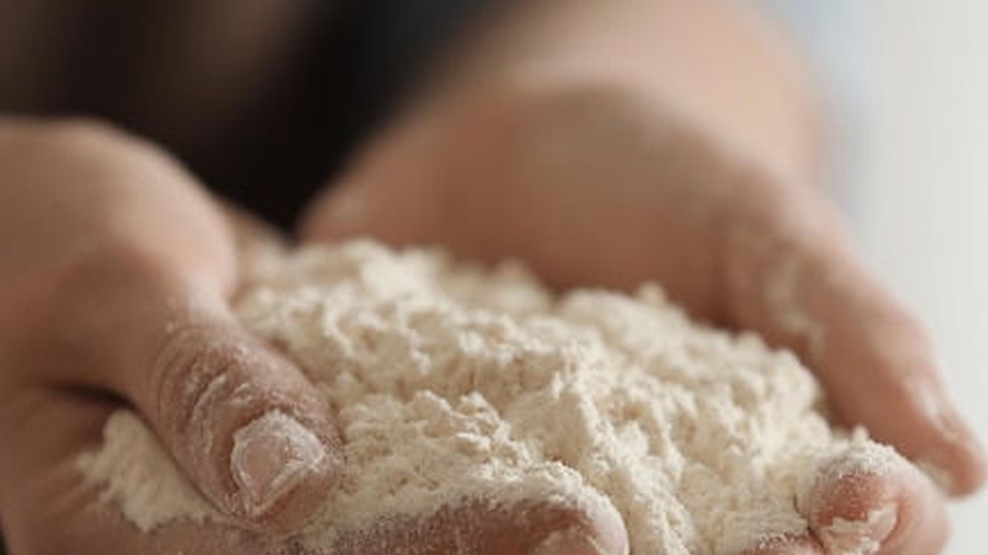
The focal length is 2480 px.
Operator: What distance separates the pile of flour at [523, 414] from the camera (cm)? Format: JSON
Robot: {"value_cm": 33.1}
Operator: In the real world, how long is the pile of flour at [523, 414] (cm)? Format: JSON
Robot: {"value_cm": 10.5}
